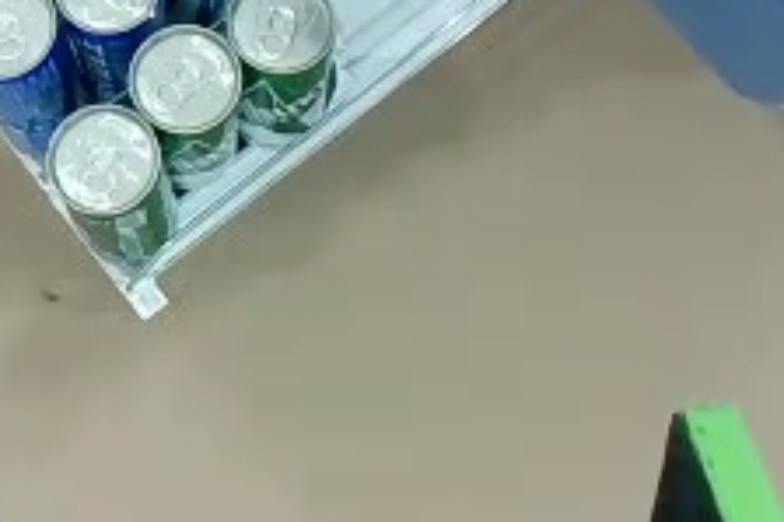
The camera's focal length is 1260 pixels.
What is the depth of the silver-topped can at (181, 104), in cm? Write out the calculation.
True size ≈ 4.6 cm
Edges: (147, 121), (238, 77)
Size in pixels = √((238 − 147)² + (121 − 77)²) = 101 px
Depth = focal length × true size / size in pixels = 1260 × 4.6 / 101 = 57.4 cm
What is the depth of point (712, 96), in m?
0.73
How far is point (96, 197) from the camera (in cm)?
56.0
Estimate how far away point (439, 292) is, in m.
0.69
